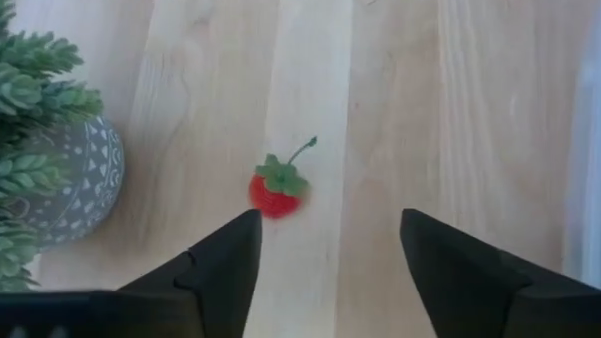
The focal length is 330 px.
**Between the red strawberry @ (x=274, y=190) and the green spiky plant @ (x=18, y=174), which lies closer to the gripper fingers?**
red strawberry

